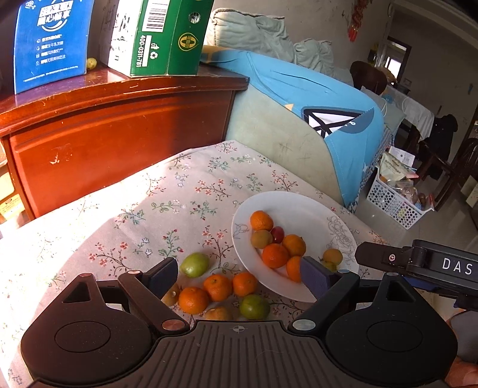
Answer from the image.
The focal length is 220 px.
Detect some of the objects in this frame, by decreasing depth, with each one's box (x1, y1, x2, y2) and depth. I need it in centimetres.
1. dark wooden chair: [400, 122, 421, 156]; 181.0 cm
2. dark wooden chair: [350, 61, 387, 96]; 148.7 cm
3. white plastic basket: [367, 173, 433, 230]; 104.7 cm
4. light green cushion: [226, 85, 343, 204]; 46.4 cm
5. white plate: [232, 191, 358, 302]; 35.1 cm
6. red grape: [270, 226, 285, 244]; 30.2 cm
7. green fruit: [251, 230, 273, 249]; 28.4 cm
8. green fruit: [86, 58, 97, 70]; 28.0 cm
9. green fruit: [321, 261, 337, 272]; 26.7 cm
10. green fruit: [180, 252, 209, 278]; 24.0 cm
11. red wooden cabinet: [0, 65, 248, 218]; 22.8 cm
12. green fruit: [239, 294, 270, 320]; 21.2 cm
13. small yellow-brown fruit: [161, 283, 180, 307]; 20.4 cm
14. small yellow-brown fruit: [204, 307, 233, 321]; 19.8 cm

